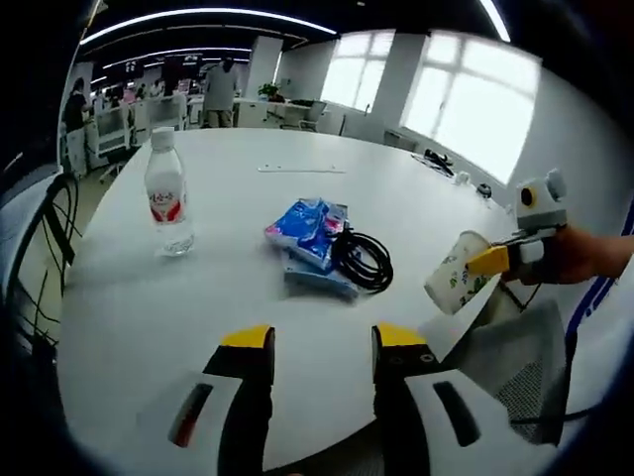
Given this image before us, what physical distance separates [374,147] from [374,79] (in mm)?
2848

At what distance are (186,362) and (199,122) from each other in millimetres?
3149

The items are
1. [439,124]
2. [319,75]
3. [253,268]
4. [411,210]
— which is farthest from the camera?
[319,75]

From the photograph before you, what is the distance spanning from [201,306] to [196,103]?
2995 mm

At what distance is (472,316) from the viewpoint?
0.296 metres

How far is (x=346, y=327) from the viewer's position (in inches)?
9.59

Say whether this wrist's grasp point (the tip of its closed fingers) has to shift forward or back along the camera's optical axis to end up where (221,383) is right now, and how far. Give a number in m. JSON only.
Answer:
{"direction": "back", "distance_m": 0.066}

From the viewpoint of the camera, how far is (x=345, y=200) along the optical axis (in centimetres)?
50.7

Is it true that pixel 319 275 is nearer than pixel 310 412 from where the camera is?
No

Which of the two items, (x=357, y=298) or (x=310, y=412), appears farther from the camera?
(x=357, y=298)

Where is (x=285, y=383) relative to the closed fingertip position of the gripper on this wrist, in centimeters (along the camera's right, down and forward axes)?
(-3.6, 9.9, 4.9)

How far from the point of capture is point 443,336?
25.4 centimetres

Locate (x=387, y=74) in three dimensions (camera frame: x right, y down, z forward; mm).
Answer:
(1063, -2665, 2586)

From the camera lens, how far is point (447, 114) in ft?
6.765

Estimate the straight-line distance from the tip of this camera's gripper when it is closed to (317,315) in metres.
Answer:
0.134

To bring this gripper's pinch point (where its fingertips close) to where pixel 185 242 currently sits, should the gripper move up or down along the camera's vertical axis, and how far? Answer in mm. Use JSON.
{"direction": "up", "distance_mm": 41}

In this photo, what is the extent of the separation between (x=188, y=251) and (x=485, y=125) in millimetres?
2862

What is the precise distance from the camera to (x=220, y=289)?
23.9 cm

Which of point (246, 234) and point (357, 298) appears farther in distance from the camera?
point (246, 234)

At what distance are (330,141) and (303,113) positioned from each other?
109.42 inches

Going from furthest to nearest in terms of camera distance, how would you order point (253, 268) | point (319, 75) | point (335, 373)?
point (319, 75) → point (253, 268) → point (335, 373)

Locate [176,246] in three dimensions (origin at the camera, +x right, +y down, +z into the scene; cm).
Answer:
(-20.9, 1.4, 24.5)

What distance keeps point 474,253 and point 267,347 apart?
8.26 inches

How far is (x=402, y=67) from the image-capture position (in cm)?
230.3

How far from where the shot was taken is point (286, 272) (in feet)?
0.835

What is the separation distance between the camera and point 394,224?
477 mm

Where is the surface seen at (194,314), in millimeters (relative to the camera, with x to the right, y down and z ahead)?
(-152, 93, 201)
